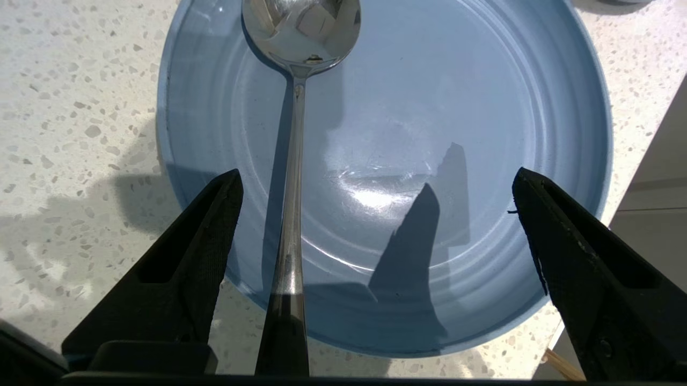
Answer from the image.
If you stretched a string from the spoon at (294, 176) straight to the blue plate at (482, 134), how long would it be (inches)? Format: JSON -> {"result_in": 3.8}
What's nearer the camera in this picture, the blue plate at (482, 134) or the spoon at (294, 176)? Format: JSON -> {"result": "spoon"}
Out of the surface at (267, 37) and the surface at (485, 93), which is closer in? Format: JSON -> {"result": "surface at (267, 37)"}
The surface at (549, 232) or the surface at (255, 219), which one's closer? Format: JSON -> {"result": "surface at (549, 232)"}
